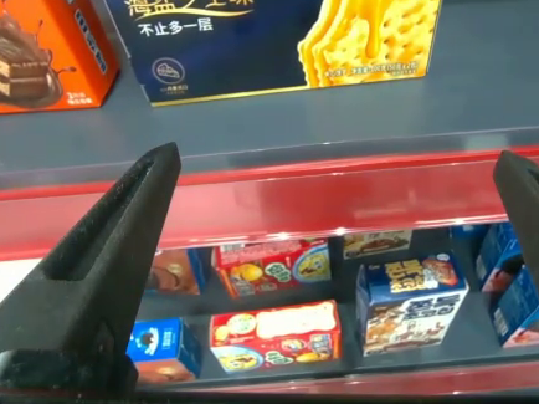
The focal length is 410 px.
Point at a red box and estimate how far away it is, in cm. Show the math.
Location: (270, 337)
Opposite edges: (210, 345), (339, 329)
Apparent span = √((339 - 210)² + (345 - 329)²) = 130 px
Physical span ≈ 14.4 cm
Distance from the camera = focal length × physical span / apparent span = 410 × 14.4 / 130 = 45.4 cm
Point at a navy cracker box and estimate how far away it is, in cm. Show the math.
Location: (247, 25)
Opposite edges: (119, 31), (434, 31)
Apparent span = 434 - 119 = 315 px
Physical span ≈ 15.4 cm
Distance from the camera = focal length × physical span / apparent span = 410 × 15.4 / 315 = 20.0 cm
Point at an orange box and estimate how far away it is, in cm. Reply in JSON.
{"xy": [10, 54], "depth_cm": 20.1}
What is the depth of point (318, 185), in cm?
19.8
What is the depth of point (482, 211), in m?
0.205
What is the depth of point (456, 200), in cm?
20.3
